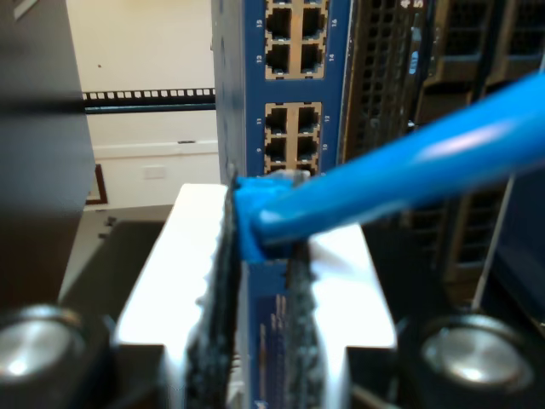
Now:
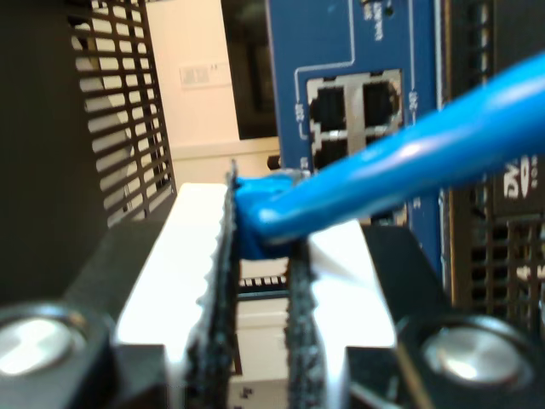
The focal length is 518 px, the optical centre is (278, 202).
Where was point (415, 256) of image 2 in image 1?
on the gripper
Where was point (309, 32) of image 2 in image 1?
out of view
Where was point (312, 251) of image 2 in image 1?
moved
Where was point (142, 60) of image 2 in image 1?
out of view
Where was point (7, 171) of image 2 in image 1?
out of view
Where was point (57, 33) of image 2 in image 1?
out of view
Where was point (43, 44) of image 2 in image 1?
out of view
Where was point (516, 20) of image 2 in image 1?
out of view
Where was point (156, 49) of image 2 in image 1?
out of view
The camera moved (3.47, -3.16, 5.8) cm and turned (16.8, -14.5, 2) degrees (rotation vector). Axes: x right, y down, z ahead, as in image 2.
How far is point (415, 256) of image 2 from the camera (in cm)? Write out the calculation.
Match in image 1: it moves with the camera, so can't triangulate
Estimated depth ≈ 8.8 cm
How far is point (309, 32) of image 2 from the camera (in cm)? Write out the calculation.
Match in image 1: out of view, so can't triangulate
Estimated depth ≈ 14.1 cm
